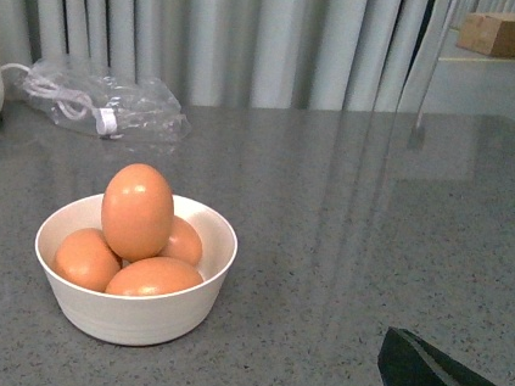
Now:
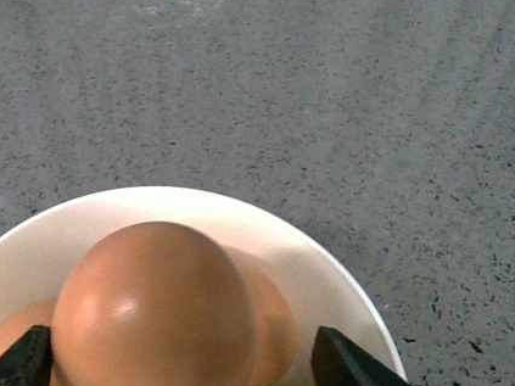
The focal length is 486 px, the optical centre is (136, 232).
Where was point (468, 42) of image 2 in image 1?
[307, 168]
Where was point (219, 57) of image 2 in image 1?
[172, 170]
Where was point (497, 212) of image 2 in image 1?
[309, 230]
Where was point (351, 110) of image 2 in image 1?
[242, 192]
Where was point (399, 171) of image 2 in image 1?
[264, 215]
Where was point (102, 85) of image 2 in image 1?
[105, 179]
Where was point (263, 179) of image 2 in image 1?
hidden
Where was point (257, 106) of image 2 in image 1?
[192, 189]
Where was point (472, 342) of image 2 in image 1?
[289, 271]
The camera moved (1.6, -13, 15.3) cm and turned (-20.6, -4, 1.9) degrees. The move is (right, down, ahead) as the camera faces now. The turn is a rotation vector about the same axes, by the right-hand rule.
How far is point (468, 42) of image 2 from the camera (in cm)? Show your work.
Match in image 1: (307, 168)
Lens distortion: small
Corrected for the turn = (307, 168) rotated by (20.6, 4, -1.9) degrees = (366, -40)
Disparity in x = 366 - 468 = -102 px
Pixels from centre = 366 - 136 = 230 px
Depth = (focal length * move right - pixels from centre * move ahead) / disparity = (486 * 1.6 - 230 * 15.3) / (-102) = (777.6 - 3519) / (-102) = -2741.4 / (-102) = 26.9 cm
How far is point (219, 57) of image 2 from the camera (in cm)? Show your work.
Match in image 1: (172, 170)
Lens distortion: small
Corrected for the turn = (172, 170) rotated by (20.6, 4, -1.9) degrees = (208, -28)
Disparity in y = -28 - 57 = -85 px
Pixels from centre = -28 - 232 = -260 px
Depth = (focal length * move down - pixels from centre * move ahead) / disparity = (486 * (-13) - (-260) * 15.3) / (-85) = (-6318 - (-3978)) / (-85) = -2340 / (-85) = 27.5 cm
